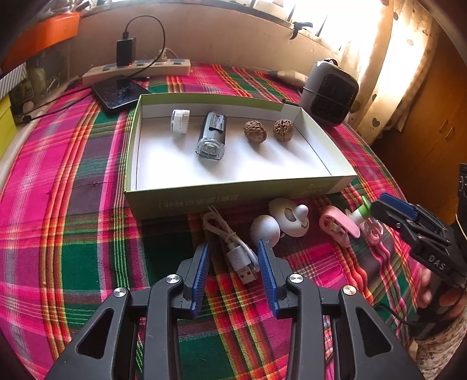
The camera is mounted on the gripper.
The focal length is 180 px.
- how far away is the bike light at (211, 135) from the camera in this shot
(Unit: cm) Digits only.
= 16.8
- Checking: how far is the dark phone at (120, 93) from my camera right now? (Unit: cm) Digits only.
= 20.9
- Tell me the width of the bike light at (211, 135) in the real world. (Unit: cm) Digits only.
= 2.5
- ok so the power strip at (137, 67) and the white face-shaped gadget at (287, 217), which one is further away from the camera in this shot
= power strip
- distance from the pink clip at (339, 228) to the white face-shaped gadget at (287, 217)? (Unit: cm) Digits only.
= 6.9
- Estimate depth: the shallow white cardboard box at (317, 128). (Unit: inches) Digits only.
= 9.2
